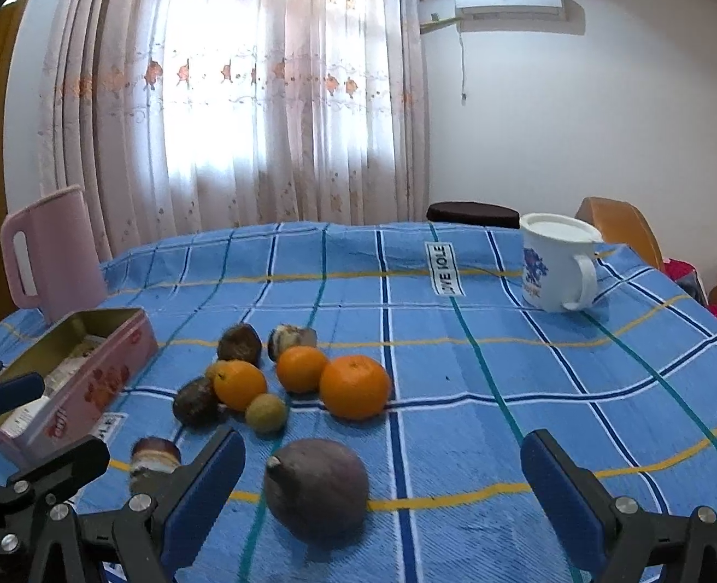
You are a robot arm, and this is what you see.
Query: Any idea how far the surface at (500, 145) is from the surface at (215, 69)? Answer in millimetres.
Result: 1934 millimetres
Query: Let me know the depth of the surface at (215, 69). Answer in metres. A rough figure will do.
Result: 1.07 metres
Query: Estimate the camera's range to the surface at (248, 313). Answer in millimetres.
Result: 365 millimetres
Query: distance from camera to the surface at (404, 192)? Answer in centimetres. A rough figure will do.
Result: 226 centimetres
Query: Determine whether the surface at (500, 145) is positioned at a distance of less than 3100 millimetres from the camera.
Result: Yes
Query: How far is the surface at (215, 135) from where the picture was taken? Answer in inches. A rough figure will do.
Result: 47 inches
